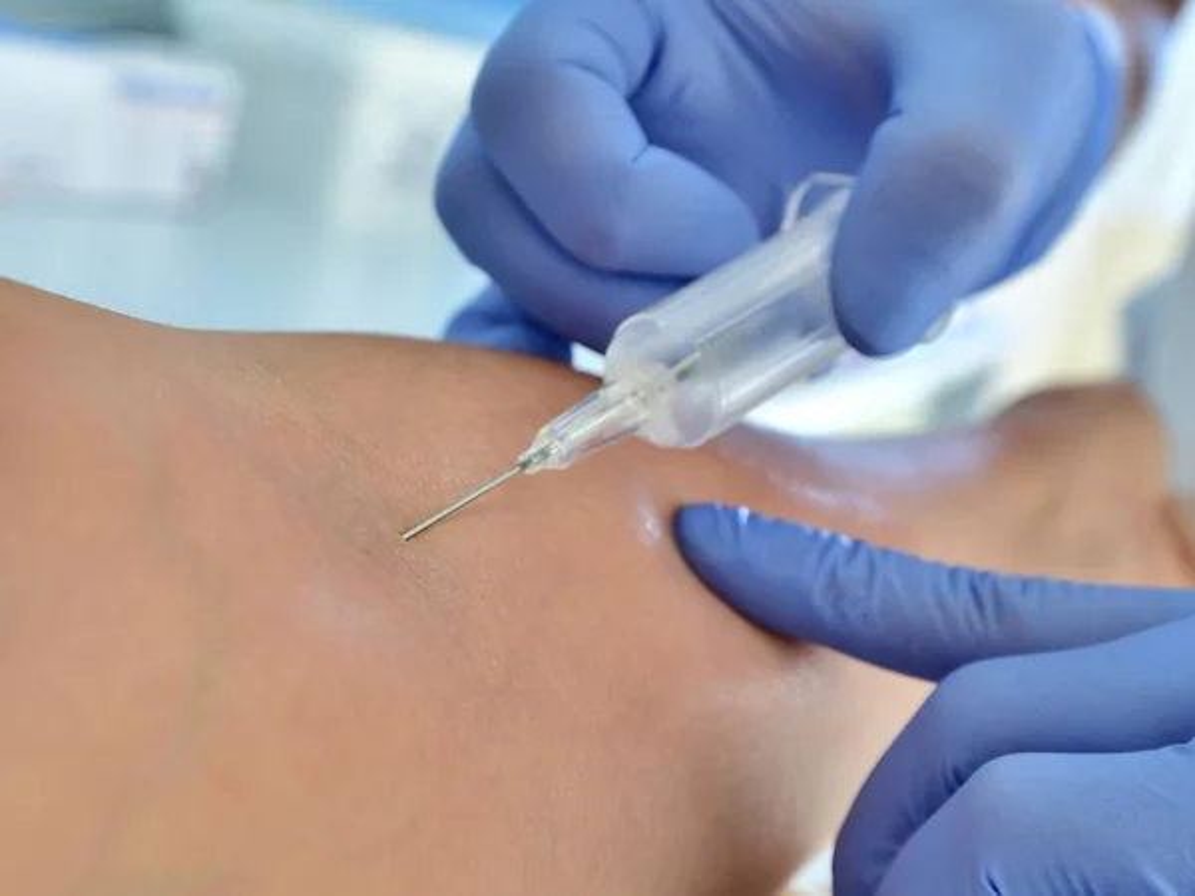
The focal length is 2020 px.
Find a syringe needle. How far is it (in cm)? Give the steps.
Pixel: (465, 500)
Edges: (403, 540), (524, 464)
Apparent size = √((524 − 403)² + (540 − 464)²) = 143 px
Actual size ≈ 2.0 cm
Distance from the camera = focal length × actual size ÷ apparent size = 2020 × 2.0 ÷ 143 = 28.3 cm
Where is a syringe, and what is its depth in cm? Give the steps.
Pixel: (710, 347)
Edges: (403, 538), (849, 196)
Apparent size = √((849 − 403)² + (538 − 196)²) = 562 px
Actual size ≈ 8.6 cm
Distance from the camera = focal length × actual size ÷ apparent size = 2020 × 8.6 ÷ 562 = 30.9 cm
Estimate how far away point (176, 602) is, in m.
0.249
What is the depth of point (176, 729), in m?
0.245
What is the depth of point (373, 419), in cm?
29.2
